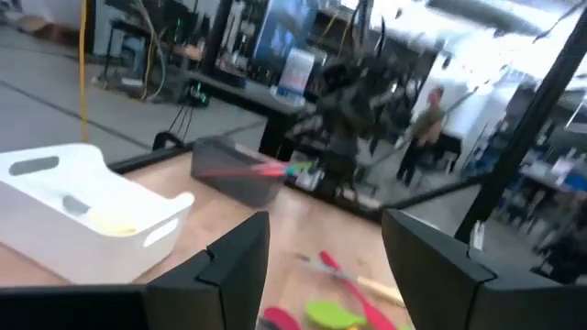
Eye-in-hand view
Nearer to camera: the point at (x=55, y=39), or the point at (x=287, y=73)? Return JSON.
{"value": "point at (x=287, y=73)"}
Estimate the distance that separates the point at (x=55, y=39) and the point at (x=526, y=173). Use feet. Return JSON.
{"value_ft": 24}
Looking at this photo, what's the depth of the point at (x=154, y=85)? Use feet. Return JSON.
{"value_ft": 13}
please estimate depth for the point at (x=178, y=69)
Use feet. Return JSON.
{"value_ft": 13}
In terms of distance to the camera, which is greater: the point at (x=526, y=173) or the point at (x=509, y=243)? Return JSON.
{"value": "point at (x=526, y=173)"}
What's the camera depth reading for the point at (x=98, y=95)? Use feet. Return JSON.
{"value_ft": 11}
